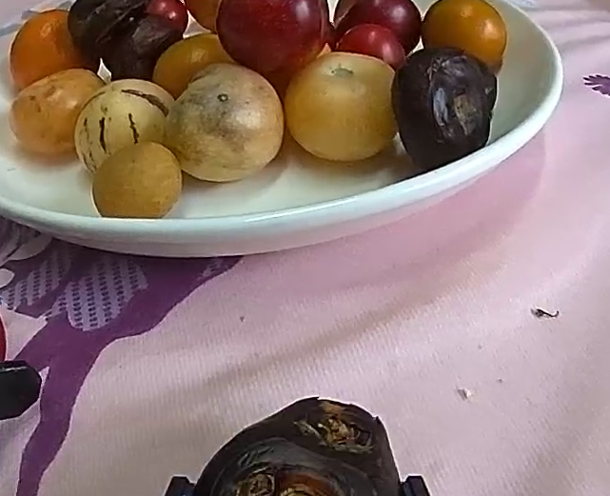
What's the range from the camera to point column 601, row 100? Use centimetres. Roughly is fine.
I'd estimate 26 centimetres.

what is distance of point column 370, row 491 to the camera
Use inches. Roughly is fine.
Approximately 4 inches.

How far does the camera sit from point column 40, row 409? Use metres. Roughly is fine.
0.15 metres.

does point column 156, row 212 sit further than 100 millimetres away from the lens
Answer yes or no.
Yes.

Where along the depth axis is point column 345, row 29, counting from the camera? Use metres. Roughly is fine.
Looks like 0.24 metres.

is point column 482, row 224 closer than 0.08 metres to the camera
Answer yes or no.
No.

